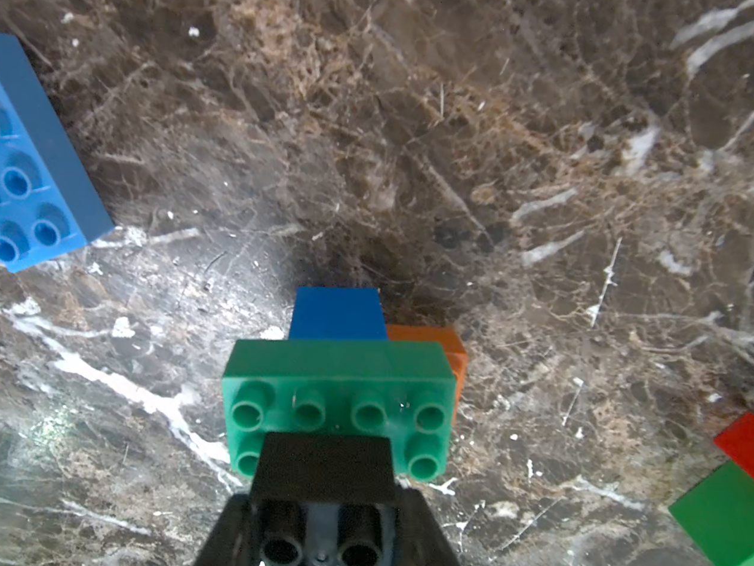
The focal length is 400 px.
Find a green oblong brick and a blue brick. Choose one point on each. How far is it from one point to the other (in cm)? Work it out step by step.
Green oblong brick: at (341, 381), depth ≈ 10.7 cm
Blue brick: at (336, 312), depth ≈ 14.3 cm
Offset across the image ≈ 1.5 cm
Depth offset = 14.3 − 10.7 = 3.6 cm
Straight-line distance = √(offset across the image² + depth offset²) = √(1.5² + 3.6²) = 3.9 cm
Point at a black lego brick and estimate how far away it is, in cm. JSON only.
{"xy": [322, 473], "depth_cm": 9.0}
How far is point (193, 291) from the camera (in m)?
0.16
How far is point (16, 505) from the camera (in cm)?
20.9
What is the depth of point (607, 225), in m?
0.15
